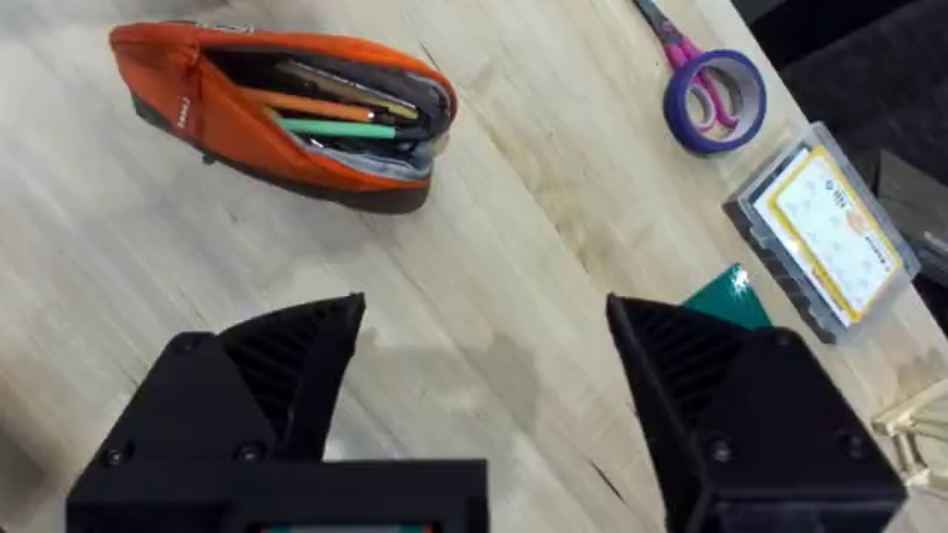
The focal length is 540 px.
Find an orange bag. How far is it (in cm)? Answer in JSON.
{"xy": [193, 65], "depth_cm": 33.1}
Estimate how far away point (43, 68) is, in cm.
39.2
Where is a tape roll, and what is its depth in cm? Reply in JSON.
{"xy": [738, 74], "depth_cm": 53.7}
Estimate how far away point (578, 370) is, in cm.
49.1
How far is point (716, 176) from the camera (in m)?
0.55
